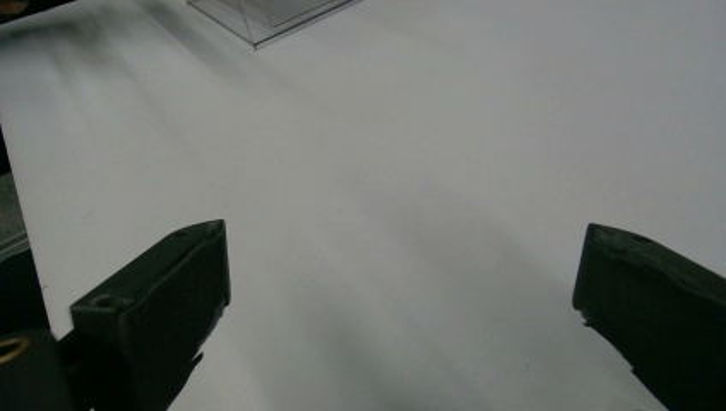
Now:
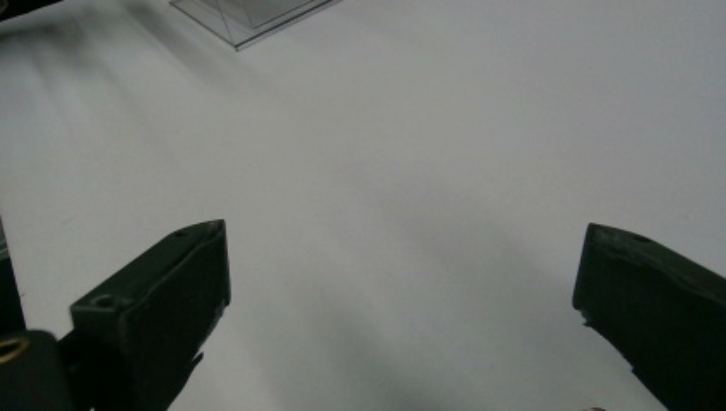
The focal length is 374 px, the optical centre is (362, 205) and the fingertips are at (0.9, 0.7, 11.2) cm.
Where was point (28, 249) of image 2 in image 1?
[48, 241]
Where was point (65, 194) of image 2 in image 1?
[85, 188]
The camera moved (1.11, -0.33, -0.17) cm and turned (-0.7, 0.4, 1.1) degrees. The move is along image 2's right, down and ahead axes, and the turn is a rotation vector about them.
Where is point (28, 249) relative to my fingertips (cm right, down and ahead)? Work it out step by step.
In image 1: (48, 241)
Lens distortion: small
With the camera's turn undone = (48, 241) rotated by (0.7, -0.4, -1.1) degrees = (45, 243)
Parallax in x = 45 - 28 = 17 px
Pixels from centre = 45 - 362 = -317 px
Depth = (focal length * move right - pixels from centre * move ahead) / parallax = (374 * 1.11 - (-317) * (-0.17)) / 17 = (415.14 - 53.89) / 17 = 361.25 / 17 = 21.2 cm
Right of the camera: about -19.2 cm
Down from the camera: about 2.5 cm
From the fingertips = (right, down, depth) - fingertips = (-19.2, 2.5, 21.2) - (0.9, 0.7, 11.2) = (-20.1, 1.8, 10.0) cm
If I closed now, would that point be between the fingertips? no
